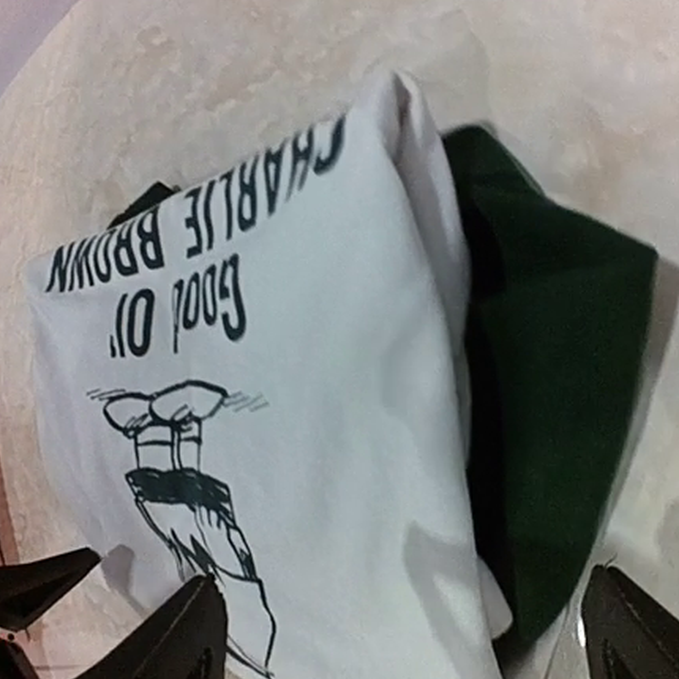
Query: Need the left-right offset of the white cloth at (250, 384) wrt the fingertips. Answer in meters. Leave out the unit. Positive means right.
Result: -0.048
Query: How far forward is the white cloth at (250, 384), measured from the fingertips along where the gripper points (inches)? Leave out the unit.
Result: 3.3
